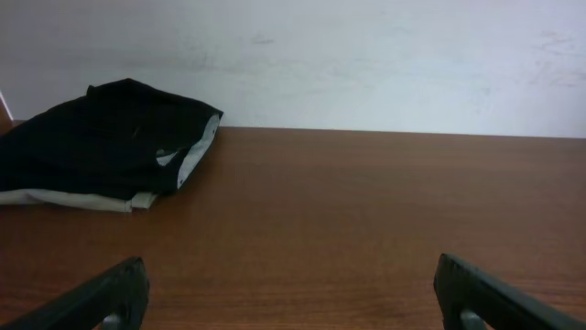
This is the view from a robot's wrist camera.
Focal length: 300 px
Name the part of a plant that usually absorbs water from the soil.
The roots

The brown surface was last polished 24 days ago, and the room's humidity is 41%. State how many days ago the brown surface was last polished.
24 days ago

Need depth of the surface at (490,120) from the camera.
63.4cm

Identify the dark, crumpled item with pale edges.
It looks like a piece of black fabric, possibly a folded garment.

Could you estimate how far the surface at (565,112) is from the camera?
62.7cm

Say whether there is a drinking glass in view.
No, there isn't.

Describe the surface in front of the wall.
It is a smooth brown surface that looks like wood.

